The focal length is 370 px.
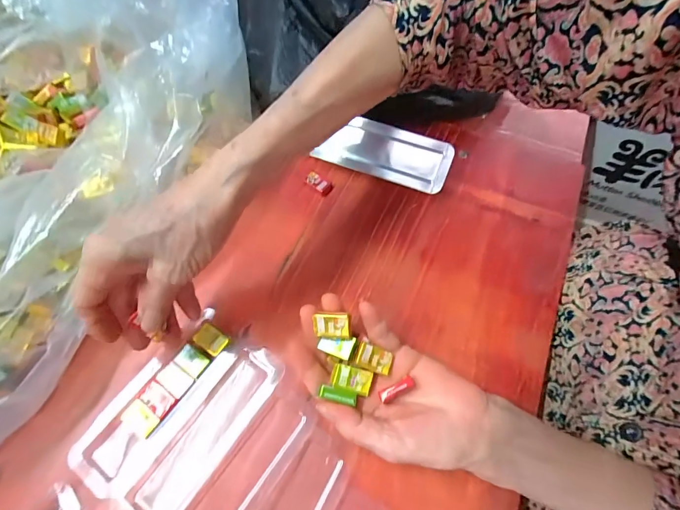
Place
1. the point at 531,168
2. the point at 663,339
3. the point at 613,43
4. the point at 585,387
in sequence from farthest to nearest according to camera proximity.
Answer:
1. the point at 531,168
2. the point at 585,387
3. the point at 663,339
4. the point at 613,43

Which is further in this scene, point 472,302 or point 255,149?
point 472,302

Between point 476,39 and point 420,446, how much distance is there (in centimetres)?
26.9

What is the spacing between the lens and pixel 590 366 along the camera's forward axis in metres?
0.319

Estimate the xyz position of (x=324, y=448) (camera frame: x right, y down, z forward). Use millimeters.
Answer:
(-11, 136, 262)

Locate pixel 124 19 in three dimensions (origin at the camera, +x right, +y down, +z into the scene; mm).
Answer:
(-191, -209, 330)

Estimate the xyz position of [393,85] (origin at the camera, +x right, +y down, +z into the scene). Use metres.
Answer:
(0.037, -0.116, 0.255)

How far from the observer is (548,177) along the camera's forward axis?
1.247ft

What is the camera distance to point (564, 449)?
0.812 ft

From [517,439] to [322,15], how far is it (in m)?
0.383

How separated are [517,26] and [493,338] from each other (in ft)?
0.739

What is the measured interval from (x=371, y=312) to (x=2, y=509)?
28.5cm

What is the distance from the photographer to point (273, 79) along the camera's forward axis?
1.219 ft

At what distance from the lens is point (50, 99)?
354mm

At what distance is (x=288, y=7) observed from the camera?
1.196 ft

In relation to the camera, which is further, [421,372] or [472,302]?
[472,302]

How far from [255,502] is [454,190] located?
31.6 centimetres

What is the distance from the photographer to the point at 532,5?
214 mm

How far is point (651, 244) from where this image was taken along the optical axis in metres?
0.345

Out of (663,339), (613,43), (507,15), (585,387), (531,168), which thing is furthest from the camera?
(531,168)

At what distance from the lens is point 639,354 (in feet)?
0.975

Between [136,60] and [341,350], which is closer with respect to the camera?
[341,350]

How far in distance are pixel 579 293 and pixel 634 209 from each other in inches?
21.17
